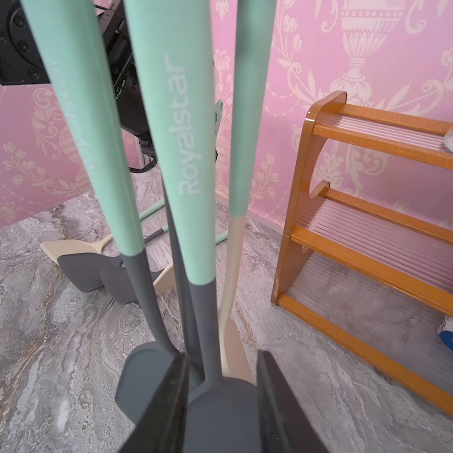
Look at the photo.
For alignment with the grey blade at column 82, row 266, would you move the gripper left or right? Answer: I'd say left.
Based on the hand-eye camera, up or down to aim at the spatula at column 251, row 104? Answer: That's a move up.
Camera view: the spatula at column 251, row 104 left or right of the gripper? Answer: That's right.
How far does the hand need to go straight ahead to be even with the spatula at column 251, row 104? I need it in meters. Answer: About 0.043 m.
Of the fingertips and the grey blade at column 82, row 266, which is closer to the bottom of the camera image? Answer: The fingertips are closer to the bottom edge than the grey blade at column 82, row 266.
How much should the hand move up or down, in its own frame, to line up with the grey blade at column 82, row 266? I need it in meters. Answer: You'd move 0.183 m down.
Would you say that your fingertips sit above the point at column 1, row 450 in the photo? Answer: Yes.
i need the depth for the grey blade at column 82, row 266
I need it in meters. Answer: Depth: 0.457 m.
